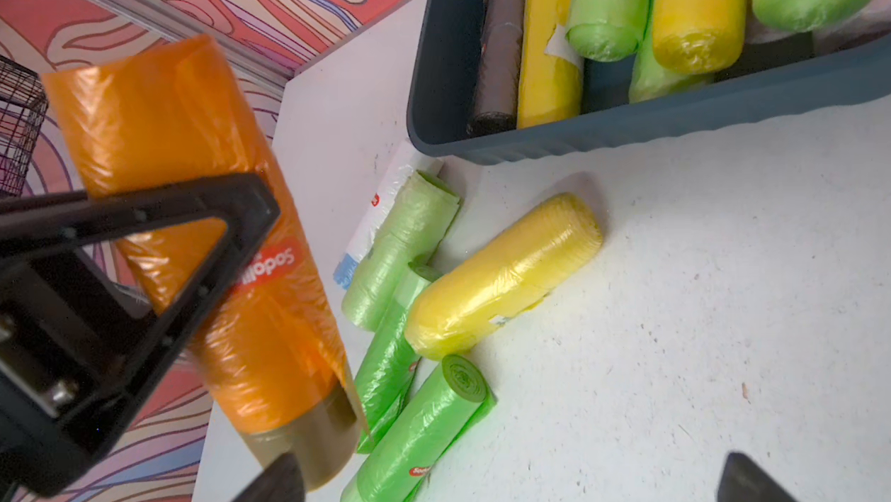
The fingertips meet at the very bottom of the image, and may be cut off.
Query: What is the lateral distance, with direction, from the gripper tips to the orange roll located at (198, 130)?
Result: 3.6 in to the left.
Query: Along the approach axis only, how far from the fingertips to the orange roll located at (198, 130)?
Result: 2.8 in.
